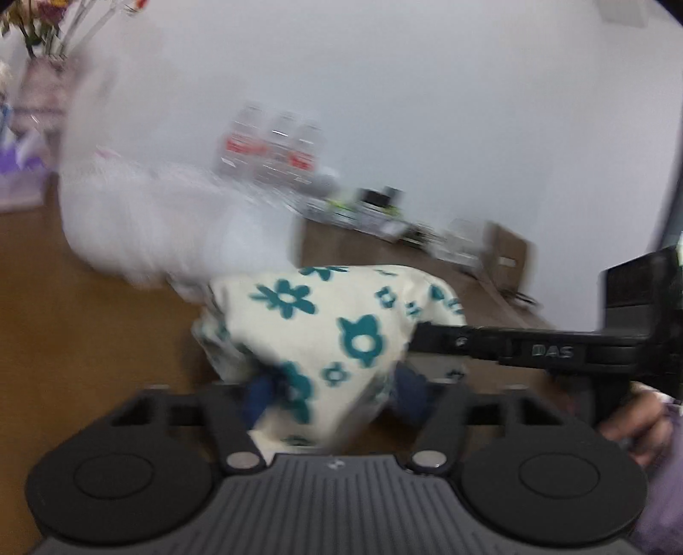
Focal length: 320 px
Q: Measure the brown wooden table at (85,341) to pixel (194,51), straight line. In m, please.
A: 0.619
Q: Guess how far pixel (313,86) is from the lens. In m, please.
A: 0.635
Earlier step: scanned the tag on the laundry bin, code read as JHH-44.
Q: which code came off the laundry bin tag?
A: JHH-44
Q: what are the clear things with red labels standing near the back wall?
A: Plastic water bottles
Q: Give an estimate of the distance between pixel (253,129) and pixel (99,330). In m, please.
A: 0.559
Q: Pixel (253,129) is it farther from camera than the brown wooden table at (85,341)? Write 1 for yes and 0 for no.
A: 1
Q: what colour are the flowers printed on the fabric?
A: Teal green
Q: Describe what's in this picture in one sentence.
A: A piece of cream fabric with a teal flower print is being handled by grippers over a brown table, with a white plastic bag, water bottles and some clutter behind it.
